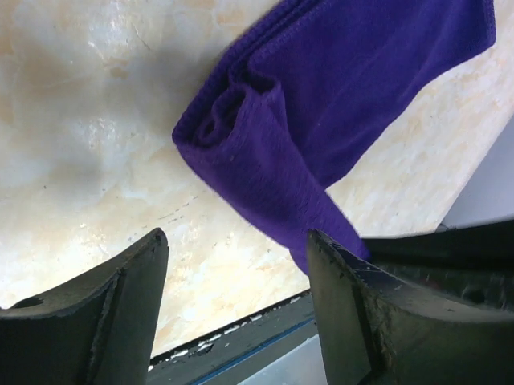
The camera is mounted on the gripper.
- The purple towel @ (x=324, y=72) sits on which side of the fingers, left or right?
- right
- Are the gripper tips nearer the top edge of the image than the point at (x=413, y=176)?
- no
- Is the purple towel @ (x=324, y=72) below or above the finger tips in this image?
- above
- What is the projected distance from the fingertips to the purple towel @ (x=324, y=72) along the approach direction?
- 10.0 centimetres
